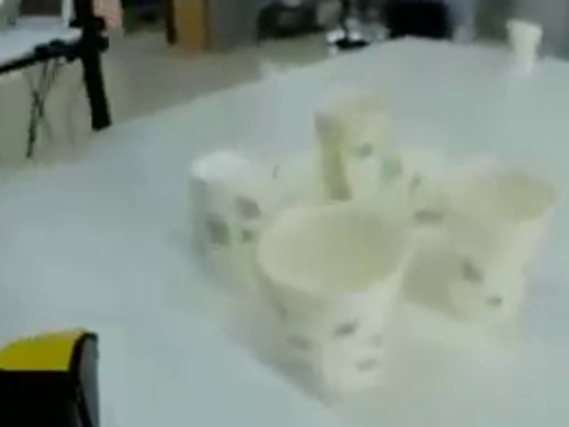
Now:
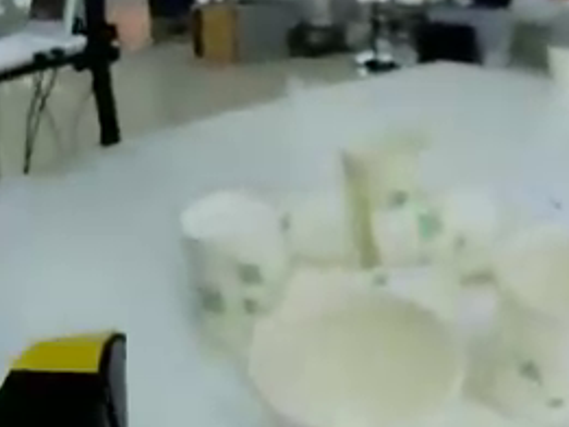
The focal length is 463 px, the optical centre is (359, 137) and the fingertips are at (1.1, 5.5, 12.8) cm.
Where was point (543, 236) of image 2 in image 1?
[480, 171]
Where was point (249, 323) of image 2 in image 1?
[248, 246]
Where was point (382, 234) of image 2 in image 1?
[352, 177]
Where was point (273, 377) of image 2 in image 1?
[275, 260]
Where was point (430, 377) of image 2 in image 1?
[386, 260]
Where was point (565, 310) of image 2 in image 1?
[494, 221]
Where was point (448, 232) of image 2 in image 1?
[406, 174]
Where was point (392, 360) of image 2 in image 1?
[359, 250]
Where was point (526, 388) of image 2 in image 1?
[470, 291]
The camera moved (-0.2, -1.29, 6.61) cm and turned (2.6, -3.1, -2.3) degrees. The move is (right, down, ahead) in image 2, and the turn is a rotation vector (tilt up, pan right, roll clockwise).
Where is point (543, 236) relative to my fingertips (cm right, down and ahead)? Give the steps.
In image 1: (480, 171)
Lens distortion: too large to triangulate
Estimated depth ~ 21.9 cm
Right of the camera ~ 9.4 cm
Down from the camera ~ 5.0 cm
From the fingertips = (right, down, depth) - fingertips = (9.4, 5.0, 21.9) - (1.1, 5.5, 12.8) = (8.3, -0.5, 9.1) cm
Between the fingers? no
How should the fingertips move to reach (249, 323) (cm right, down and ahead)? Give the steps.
In image 1: (248, 246)
Lens distortion: too large to triangulate
Estimated depth ~ 22.8 cm
Right of the camera ~ -5.9 cm
Down from the camera ~ 9.9 cm
From the fingertips = (right, down, depth) - fingertips = (-5.9, 9.9, 22.8) - (1.1, 5.5, 12.8) = (-7.0, 4.4, 10.0) cm
Between the fingers? no
